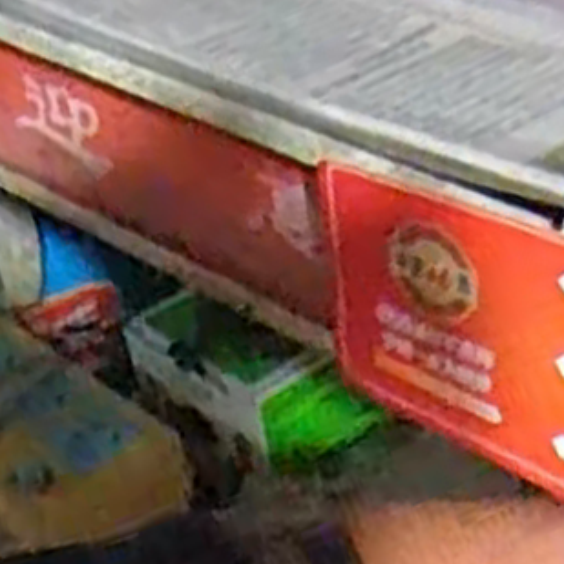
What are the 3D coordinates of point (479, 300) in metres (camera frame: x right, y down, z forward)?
(0.028, 0.003, 0.207)

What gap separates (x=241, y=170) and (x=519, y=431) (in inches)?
2.79

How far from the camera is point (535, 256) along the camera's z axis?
196 millimetres

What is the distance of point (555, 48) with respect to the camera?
29.0cm

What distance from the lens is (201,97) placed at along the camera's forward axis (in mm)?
246

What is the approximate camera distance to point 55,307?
2.641ft

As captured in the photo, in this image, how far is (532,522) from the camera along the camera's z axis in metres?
0.351

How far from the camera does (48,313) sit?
31.70 inches

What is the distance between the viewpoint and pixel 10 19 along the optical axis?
0.286 meters

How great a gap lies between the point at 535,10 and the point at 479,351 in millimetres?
121

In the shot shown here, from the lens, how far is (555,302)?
0.197m

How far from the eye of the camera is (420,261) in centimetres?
21.3

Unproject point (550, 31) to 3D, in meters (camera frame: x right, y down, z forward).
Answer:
(0.055, -0.051, 0.297)

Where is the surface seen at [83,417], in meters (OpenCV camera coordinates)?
(-0.087, 0.059, 0.647)
